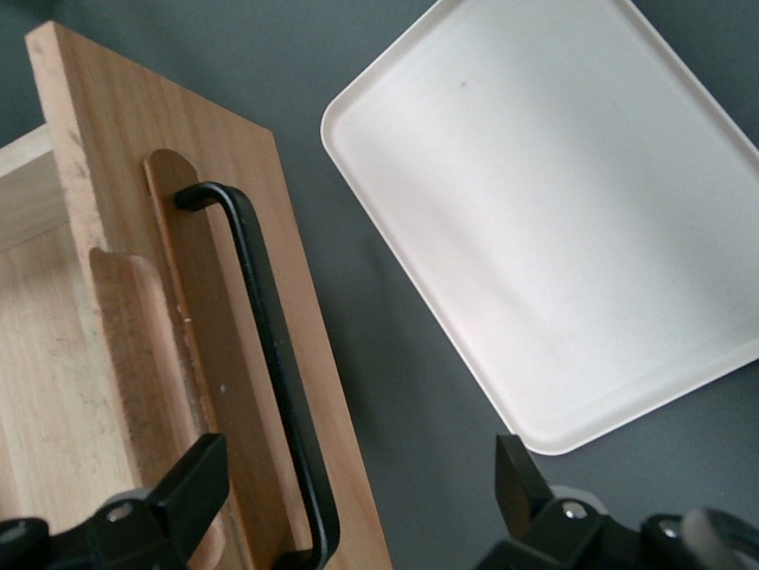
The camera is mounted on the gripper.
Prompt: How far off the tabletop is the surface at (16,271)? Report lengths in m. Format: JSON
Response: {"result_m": 0.216}

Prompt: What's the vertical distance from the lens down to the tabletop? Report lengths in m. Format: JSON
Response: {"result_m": 0.417}

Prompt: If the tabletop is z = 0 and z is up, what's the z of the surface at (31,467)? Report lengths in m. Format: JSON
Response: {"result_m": 0.217}

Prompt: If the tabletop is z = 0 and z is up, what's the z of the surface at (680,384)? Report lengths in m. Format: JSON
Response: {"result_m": 0.000}

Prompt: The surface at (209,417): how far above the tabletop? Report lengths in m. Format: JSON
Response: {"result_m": 0.281}

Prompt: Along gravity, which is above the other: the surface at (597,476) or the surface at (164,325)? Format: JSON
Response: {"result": "surface at (164,325)"}

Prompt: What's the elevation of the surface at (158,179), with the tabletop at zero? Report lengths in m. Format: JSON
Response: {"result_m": 0.277}

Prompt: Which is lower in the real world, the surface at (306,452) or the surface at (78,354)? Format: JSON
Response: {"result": "surface at (78,354)"}

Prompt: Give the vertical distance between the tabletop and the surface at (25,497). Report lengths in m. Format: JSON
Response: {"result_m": 0.217}

